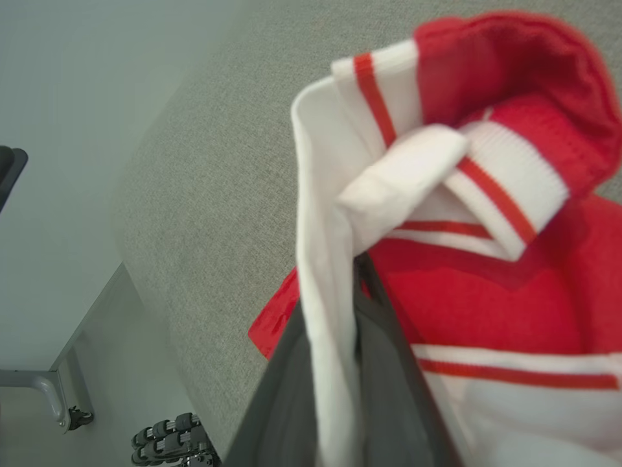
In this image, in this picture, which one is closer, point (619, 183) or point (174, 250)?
point (619, 183)

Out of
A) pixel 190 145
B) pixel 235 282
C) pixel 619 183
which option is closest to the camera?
pixel 619 183

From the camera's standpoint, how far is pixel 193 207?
241 mm

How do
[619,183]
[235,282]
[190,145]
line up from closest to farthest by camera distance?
[619,183]
[235,282]
[190,145]

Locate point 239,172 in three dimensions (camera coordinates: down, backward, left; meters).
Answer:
(-0.043, -0.225, 0.049)

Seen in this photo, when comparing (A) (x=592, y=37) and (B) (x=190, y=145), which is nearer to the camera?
(A) (x=592, y=37)

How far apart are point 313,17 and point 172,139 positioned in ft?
0.550

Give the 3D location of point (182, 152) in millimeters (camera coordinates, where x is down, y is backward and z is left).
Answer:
(-72, -287, 113)

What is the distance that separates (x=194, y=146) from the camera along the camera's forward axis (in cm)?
27.6

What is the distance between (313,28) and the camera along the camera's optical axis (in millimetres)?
245

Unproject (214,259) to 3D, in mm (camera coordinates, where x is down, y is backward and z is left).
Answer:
(17, -205, 61)

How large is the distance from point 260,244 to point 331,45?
152mm

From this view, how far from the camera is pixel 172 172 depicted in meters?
0.282

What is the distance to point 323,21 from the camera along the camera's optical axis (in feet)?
0.790

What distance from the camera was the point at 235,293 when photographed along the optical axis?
7.24 inches

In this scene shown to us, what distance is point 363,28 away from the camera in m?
0.209

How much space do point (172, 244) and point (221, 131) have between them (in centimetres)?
9.7

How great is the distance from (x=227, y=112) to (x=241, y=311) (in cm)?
17.2

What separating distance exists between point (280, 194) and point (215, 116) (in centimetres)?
13.2

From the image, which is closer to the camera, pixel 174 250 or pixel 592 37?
pixel 592 37

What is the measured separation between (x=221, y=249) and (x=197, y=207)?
0.169 feet

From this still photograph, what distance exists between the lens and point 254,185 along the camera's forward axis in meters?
0.210

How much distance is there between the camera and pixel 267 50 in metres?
0.273
